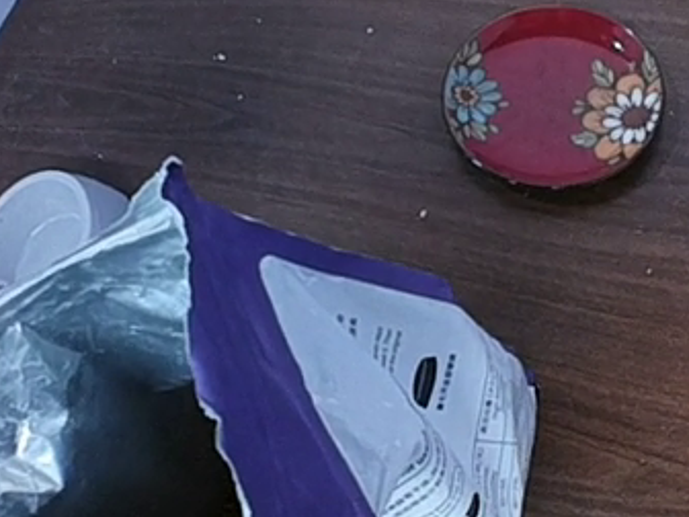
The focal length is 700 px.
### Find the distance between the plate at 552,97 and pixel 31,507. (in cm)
It comes to 42.0 cm.

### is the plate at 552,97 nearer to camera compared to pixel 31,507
No

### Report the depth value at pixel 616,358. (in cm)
It's roughly 40.7 cm from the lens.

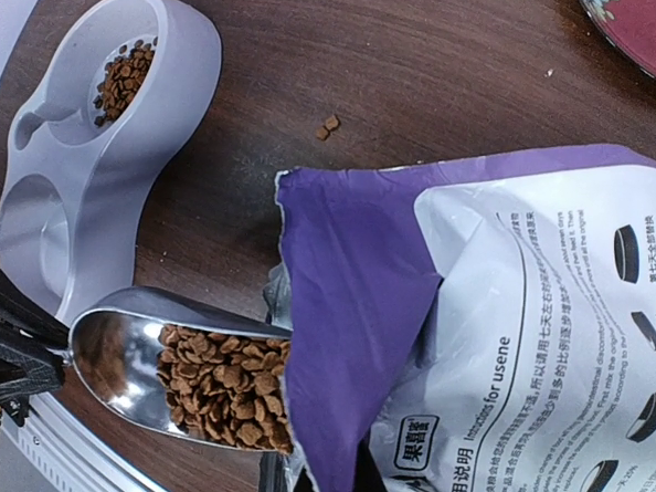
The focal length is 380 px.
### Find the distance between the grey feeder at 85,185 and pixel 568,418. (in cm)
It comes to 27.4 cm.

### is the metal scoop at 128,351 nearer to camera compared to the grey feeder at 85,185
Yes

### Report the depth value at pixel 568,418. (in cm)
It's roughly 7.5 cm from the lens.

